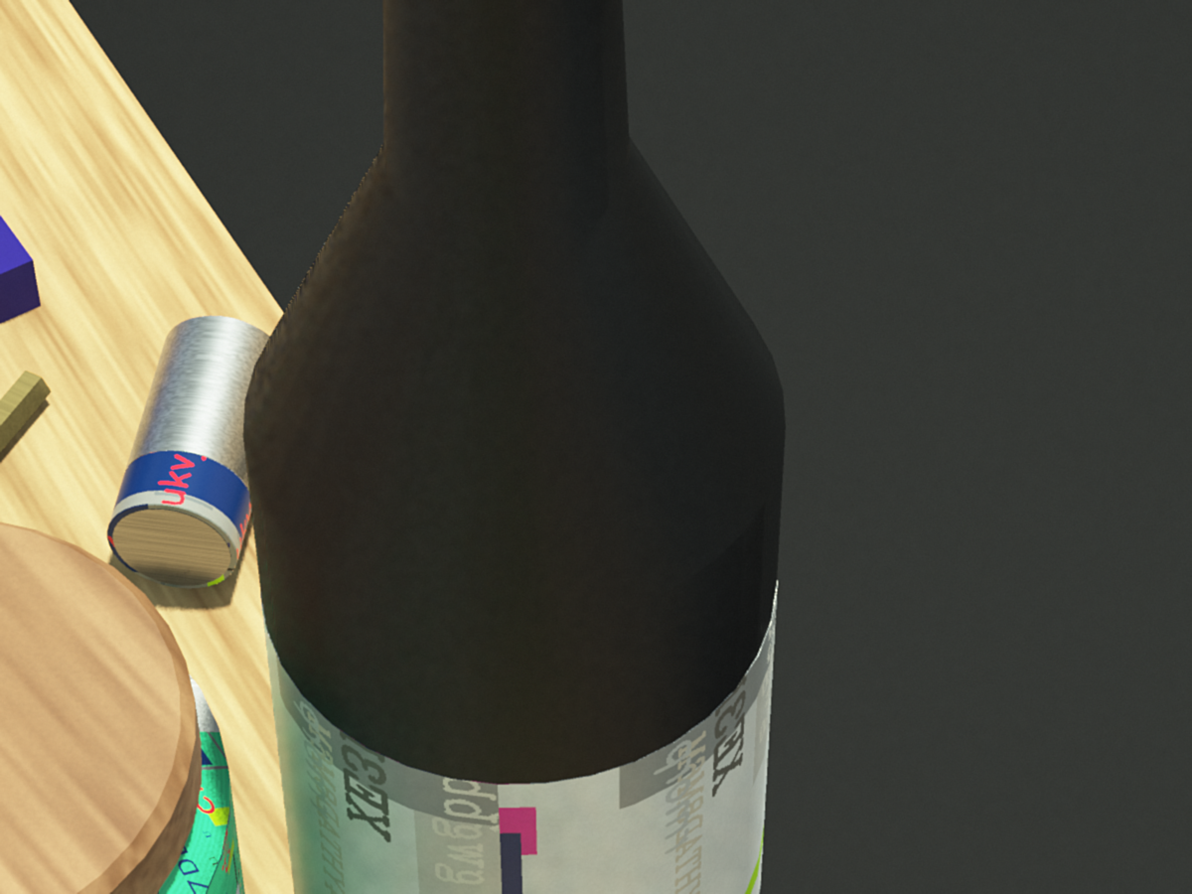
1. Need depth of the battery at <190, 459> from the camera. [mm] No need to be exact.
733
2. Need depth of the spot at <766, 883> from the camera. [mm] No need to be exact.
1422
3. Need depth of the spot at <848, 441> from the camera. [mm] No need to be exact.
1562
